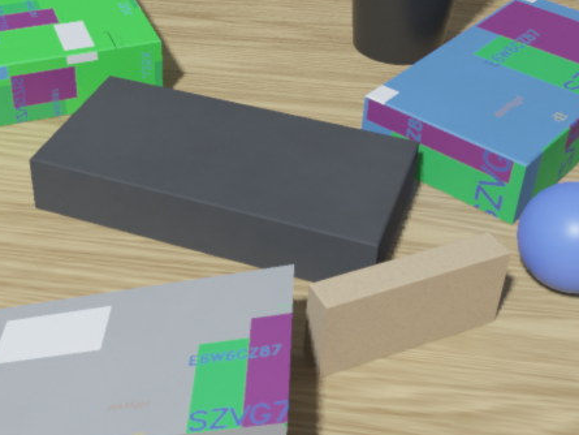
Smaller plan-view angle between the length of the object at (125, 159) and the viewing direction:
74°
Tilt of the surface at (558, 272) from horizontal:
83°
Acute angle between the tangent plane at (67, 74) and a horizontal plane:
90°
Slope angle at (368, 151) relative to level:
0°
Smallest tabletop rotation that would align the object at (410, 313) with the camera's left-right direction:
26°
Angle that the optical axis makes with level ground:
39°
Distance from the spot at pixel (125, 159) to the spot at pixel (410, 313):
14 cm
